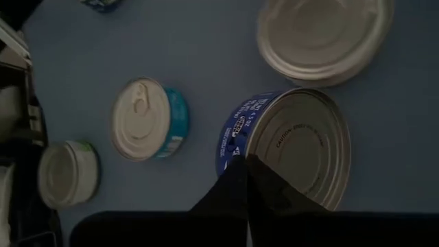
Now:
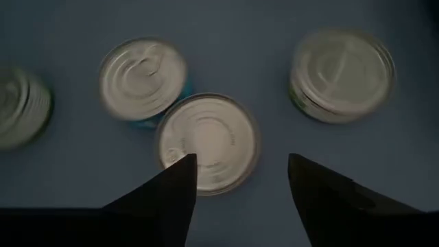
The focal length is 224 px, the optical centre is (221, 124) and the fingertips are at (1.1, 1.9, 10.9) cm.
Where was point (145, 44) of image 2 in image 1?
[131, 88]
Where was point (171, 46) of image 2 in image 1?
[150, 80]
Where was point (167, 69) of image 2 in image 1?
[154, 102]
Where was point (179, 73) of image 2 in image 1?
[163, 101]
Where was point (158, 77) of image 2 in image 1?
[151, 112]
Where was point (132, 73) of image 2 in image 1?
[132, 117]
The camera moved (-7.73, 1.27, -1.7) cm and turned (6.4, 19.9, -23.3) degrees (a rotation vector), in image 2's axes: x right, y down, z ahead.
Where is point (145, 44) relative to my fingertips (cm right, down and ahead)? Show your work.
In image 1: (131, 88)
Lens distortion: small
Corrected for the turn = (131, 88) rotated by (-6.4, -19.9, 23.3) degrees = (50, 51)
Shift in x = 50 - 145 = -95 px
Pixels from centre = 50 - 221 = -171 px
Depth = (focal length · move right - pixels from centre · move ahead) / shift = (224 · (-7.73) - (-171) · (-1.7)) / (-95) = (-1731.52 - 290.7) / (-95) = -2022.22 / (-95) = 21.3 cm
Right of the camera = (x - centre x) · depth / focal length = (145 - 221) · 21.3 / 224 = -7.2 cm
Down from the camera = (y - centre y) · depth / focal length = (44 - 124) · 21.3 / 224 = -7.6 cm
Offset = (right, down, depth) - fingertips = (-7.2, -7.6, 21.3) - (1.1, 1.9, 10.9) = (-8.3, -9.5, 10.4) cm
Between the fingers? no
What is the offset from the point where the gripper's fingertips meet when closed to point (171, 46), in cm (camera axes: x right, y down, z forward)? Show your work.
In image 1: (150, 80)
Lens distortion: small
Corrected for the turn = (150, 80) rotated by (-6.4, -19.9, 23.3) degrees = (79, 54)
Shift in x = 79 - 171 = -92 px
Pixels from centre = 79 - 221 = -142 px
Depth = (focal length · move right - pixels from centre · move ahead) / shift = (224 · (-7.73) - (-142) · (-1.7)) / (-92) = (-1731.52 - 241.4) / (-92) = -1972.92 / (-92) = 21.4 cm
Right of the camera = (x - centre x) · depth / focal length = (171 - 221) · 21.4 / 224 = -4.8 cm
Down from the camera = (y - centre y) · depth / focal length = (46 - 124) · 21.4 / 224 = -7.5 cm
Offset = (right, down, depth) - fingertips = (-4.8, -7.5, 21.4) - (1.1, 1.9, 10.9) = (-5.9, -9.4, 10.5) cm
Between the fingers? no
